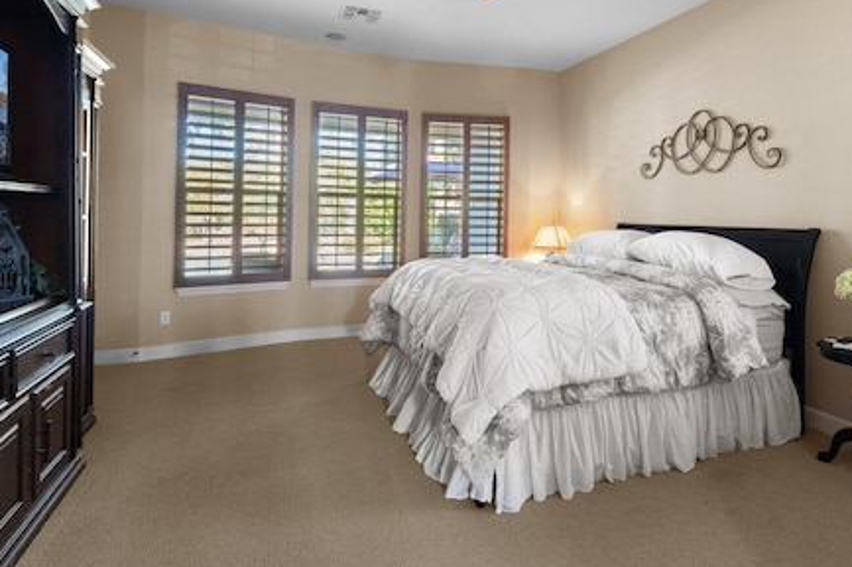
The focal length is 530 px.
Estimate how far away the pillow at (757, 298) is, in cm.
318.8
